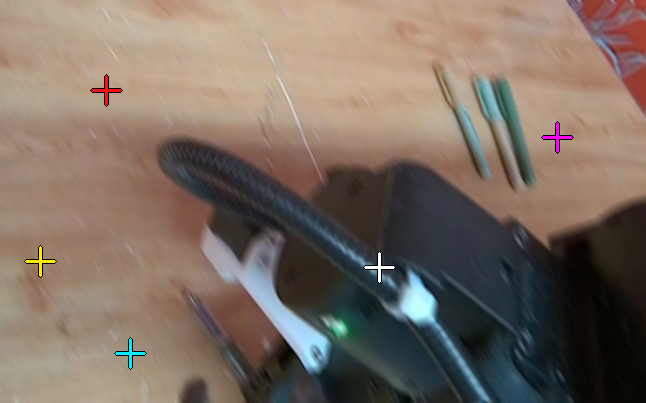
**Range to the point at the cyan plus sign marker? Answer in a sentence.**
The z-distance from the camera to the point at the cyan plus sign marker is 0.345 meters.

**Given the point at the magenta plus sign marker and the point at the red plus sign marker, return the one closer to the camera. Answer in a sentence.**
Between the point at the magenta plus sign marker and the point at the red plus sign marker, the one more in the foreground is the point at the red plus sign marker.

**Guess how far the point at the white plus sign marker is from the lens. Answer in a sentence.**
The distance from the camera to the point at the white plus sign marker comes out to 0.158 meters.

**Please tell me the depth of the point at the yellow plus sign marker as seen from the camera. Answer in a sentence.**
Looking through the camera, the point at the yellow plus sign marker is about 0.339 meters away.

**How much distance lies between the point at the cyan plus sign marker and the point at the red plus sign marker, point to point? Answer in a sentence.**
As the crow flies, the point at the cyan plus sign marker to the point at the red plus sign marker is 0.197 meters.

